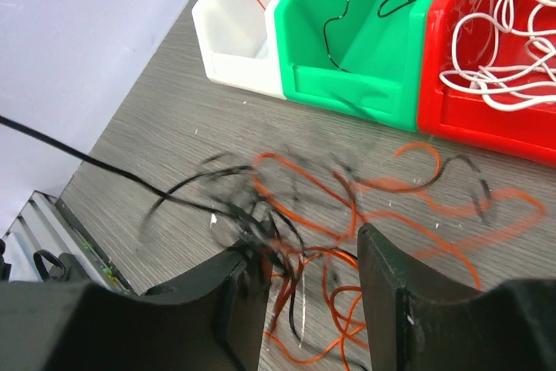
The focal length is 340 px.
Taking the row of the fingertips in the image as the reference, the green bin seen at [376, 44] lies above it.
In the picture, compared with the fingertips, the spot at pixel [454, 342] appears lower.
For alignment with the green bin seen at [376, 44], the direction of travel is right.
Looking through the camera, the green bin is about 286 mm away.
